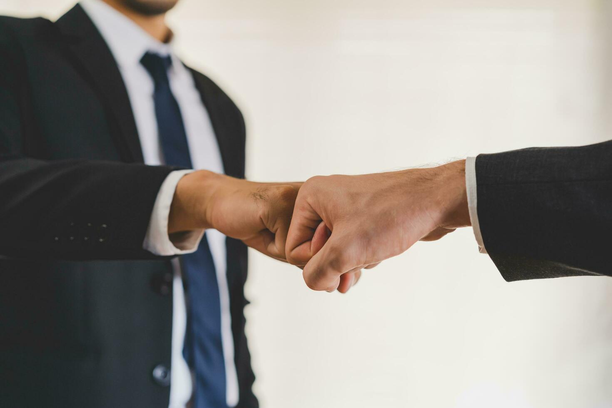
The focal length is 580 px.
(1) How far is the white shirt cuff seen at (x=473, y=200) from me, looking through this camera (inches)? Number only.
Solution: 18.0
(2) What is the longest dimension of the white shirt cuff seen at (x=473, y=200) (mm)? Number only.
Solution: 77
